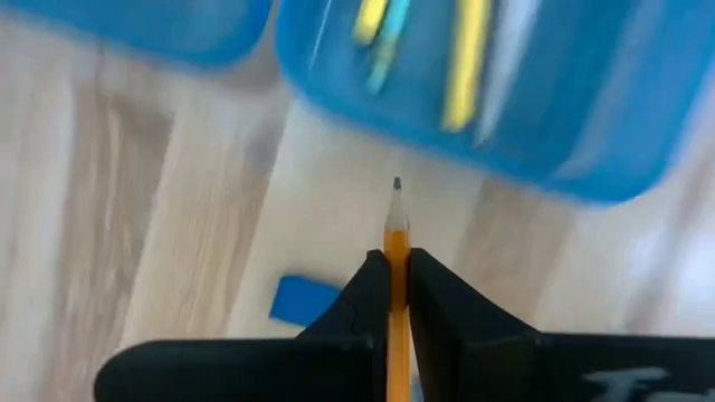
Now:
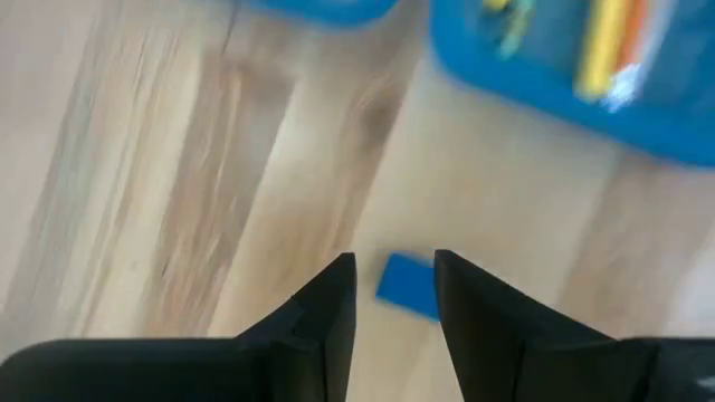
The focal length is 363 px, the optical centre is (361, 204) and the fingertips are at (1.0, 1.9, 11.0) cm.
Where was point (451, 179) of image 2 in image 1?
[335, 202]
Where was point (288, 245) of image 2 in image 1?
[186, 274]
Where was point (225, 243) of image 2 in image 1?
[122, 277]
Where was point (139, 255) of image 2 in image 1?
[34, 294]
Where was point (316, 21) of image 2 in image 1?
[185, 63]
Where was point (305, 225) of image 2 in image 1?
[200, 254]
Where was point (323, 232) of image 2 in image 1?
[218, 261]
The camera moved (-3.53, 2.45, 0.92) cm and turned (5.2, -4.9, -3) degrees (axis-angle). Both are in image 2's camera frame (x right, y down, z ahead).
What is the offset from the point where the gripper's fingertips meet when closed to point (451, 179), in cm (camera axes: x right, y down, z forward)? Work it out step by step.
Match in image 1: (335, 202)
Lens distortion: small
With the camera's turn undone = (335, 202) rotated by (-5.2, 4.9, 3) degrees = (365, 234)
Parallax in x = 365 - 451 = -86 px
Pixels from centre = 365 - 361 = 4 px
Depth = (focal length * move right - pixels from centre * move ahead) / parallax = (363 * (-3.53) - 4 * 0.92) / (-86) = (-1281.39 - 3.68) / (-86) = -1285.07 / (-86) = 14.9 cm
Right of the camera = (x - centre x) * depth / focal length = (451 - 361) * 14.9 / 363 = 3.7 cm
Down from the camera = (y - centre y) * depth / focal length = (179 - 204) * 14.9 / 363 = -1.0 cm
Offset = (right, down, depth) - fingertips = (3.7, -1.0, 14.9) - (1.0, 1.9, 11.0) = (2.7, -2.9, 3.9) cm
Between the fingers? no
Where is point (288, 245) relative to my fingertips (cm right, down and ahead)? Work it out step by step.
Match in image 1: (186, 274)
Lens distortion: small
With the camera's turn undone = (186, 274) rotated by (-5.2, 4.9, 3) degrees = (216, 297)
Parallax in x = 216 - 288 = -72 px
Pixels from centre = 216 - 361 = -145 px
Depth = (focal length * move right - pixels from centre * move ahead) / parallax = (363 * (-3.53) - (-145) * 0.92) / (-72) = (-1281.39 - (-133.4)) / (-72) = -1147.99 / (-72) = 15.9 cm
Right of the camera = (x - centre x) * depth / focal length = (288 - 361) * 15.9 / 363 = -3.2 cm
Down from the camera = (y - centre y) * depth / focal length = (245 - 204) * 15.9 / 363 = 1.8 cm
Offset = (right, down, depth) - fingertips = (-3.2, 1.8, 15.9) - (1.0, 1.9, 11.0) = (-4.2, -0.1, 4.9) cm
Between the fingers? no
